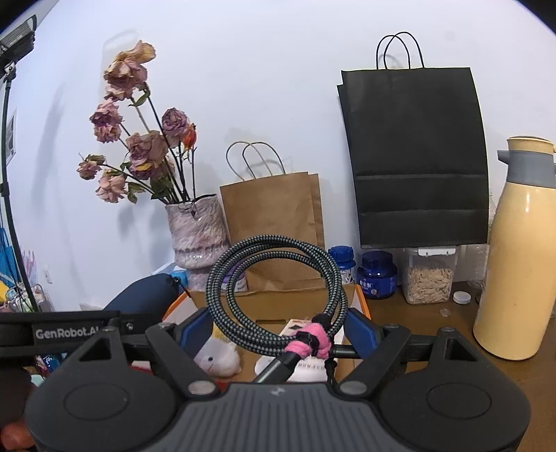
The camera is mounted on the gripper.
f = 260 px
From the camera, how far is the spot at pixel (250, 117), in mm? 530 millimetres
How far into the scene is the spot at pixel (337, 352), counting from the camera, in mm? 124 millimetres
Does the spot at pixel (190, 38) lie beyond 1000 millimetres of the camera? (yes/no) no
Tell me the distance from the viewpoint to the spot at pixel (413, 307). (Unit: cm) 44.4 centimetres
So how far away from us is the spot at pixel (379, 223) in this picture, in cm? 42.0 centimetres
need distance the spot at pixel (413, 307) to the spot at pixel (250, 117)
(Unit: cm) 53.1 centimetres
